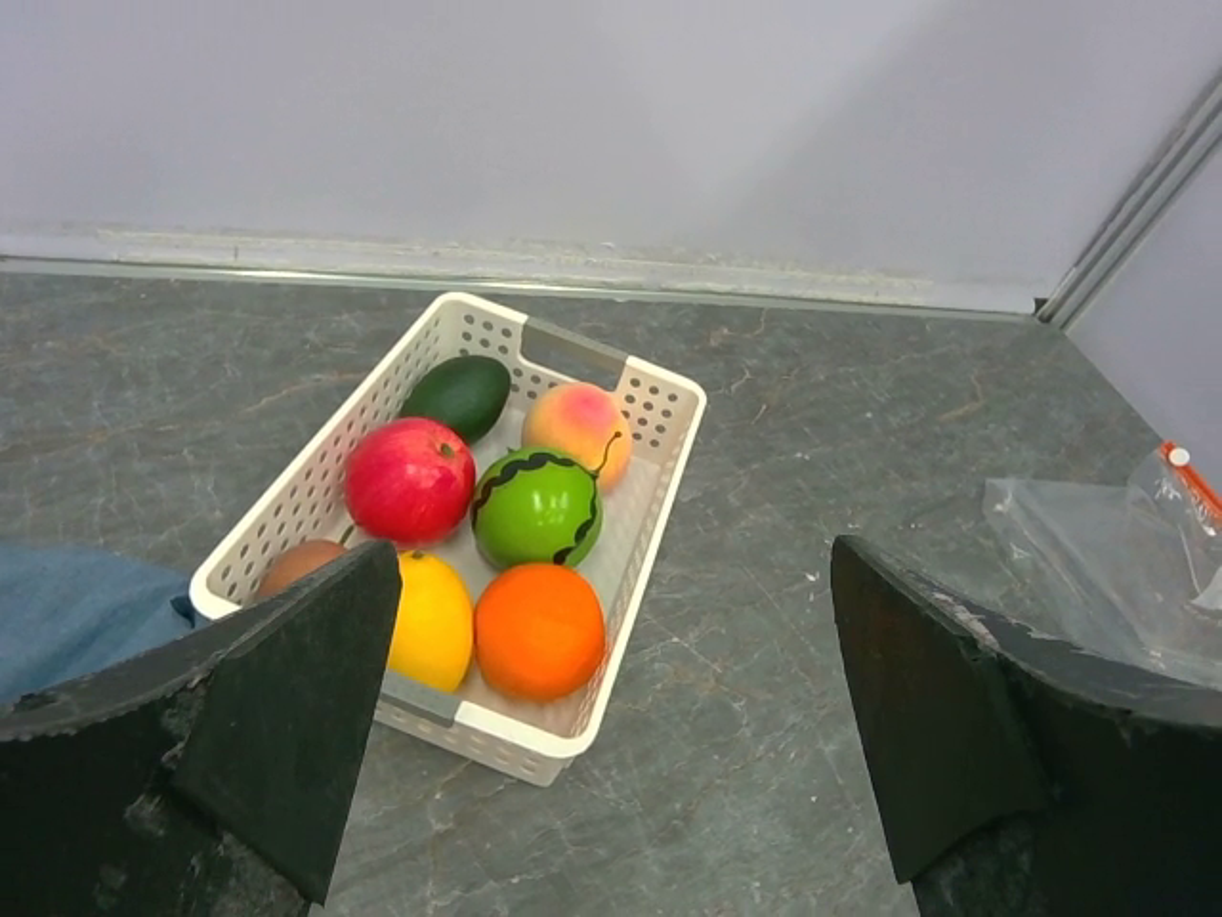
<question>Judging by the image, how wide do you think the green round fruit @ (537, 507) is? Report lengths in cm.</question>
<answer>7.8 cm</answer>
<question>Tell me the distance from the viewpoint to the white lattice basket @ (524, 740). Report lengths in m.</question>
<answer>0.343 m</answer>
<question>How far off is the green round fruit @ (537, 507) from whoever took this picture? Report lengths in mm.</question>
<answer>441 mm</answer>
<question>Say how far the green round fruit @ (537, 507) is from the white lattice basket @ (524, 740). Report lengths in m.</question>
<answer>0.141 m</answer>
